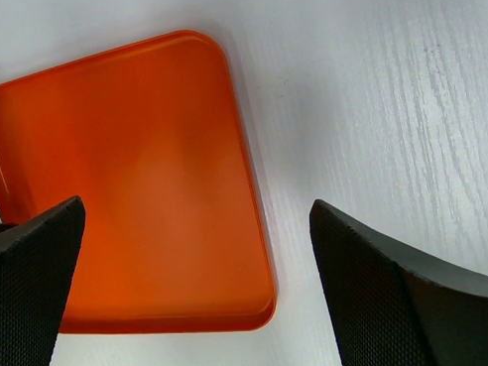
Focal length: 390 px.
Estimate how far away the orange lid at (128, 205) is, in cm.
26.2
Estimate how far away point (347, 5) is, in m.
0.192
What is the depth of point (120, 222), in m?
0.261
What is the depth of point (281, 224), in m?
0.230
